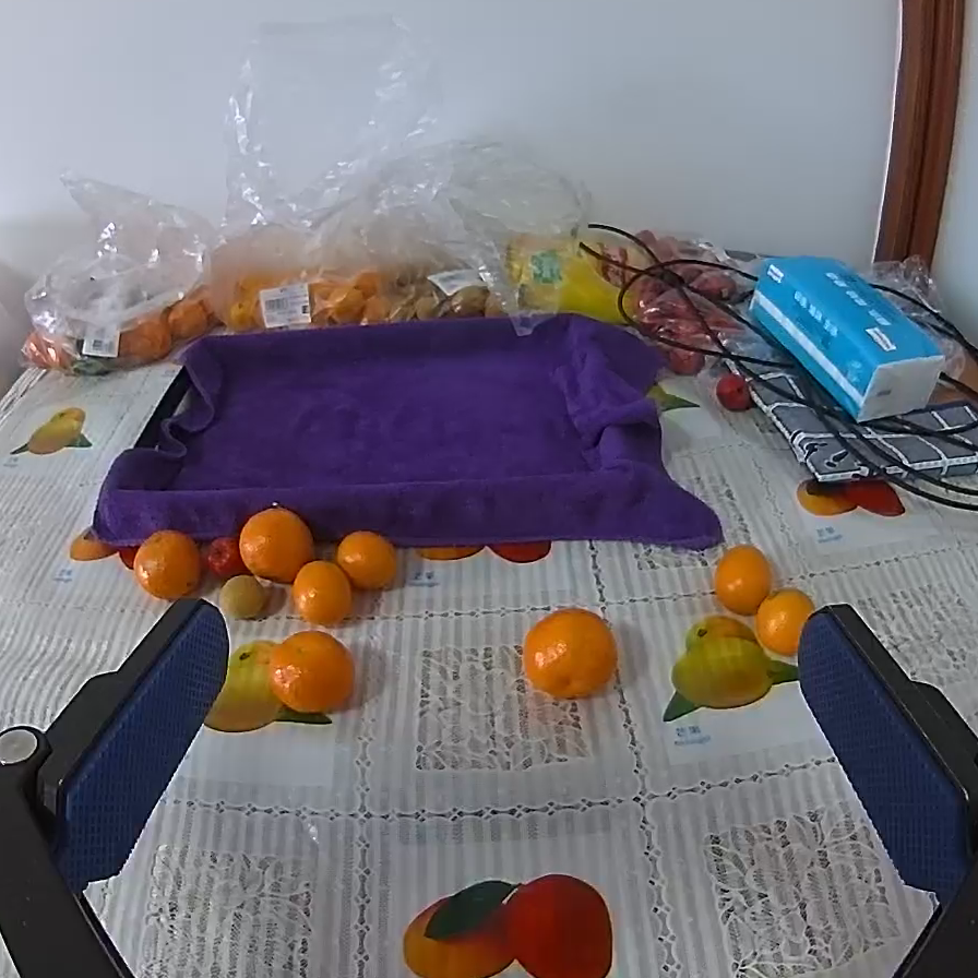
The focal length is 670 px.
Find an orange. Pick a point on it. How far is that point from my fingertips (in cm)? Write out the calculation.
Where the fingertips would meet: pixel (519, 598), depth ≈ 12.9 cm
Orange: pixel (570, 648), depth ≈ 29.4 cm
Ahead = object depth − fingertip depth = 29.4 − 12.9 = 16.5 cm
Right of the fingertips ≈ 2.5 cm
Down from the fingertips ≈ 7.1 cm
Straight-line distance = √(ahead² + right² + down²) = √(16.5² + 2.5² + 7.1²) = 18.1 cm
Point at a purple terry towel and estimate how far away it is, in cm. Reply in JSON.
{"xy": [419, 431], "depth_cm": 47.9}
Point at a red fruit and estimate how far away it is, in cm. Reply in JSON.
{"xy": [225, 549], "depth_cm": 36.5}
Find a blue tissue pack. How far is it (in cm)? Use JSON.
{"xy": [880, 362], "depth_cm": 42.4}
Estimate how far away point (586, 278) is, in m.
0.599
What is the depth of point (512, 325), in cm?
54.5
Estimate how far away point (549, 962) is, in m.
0.198
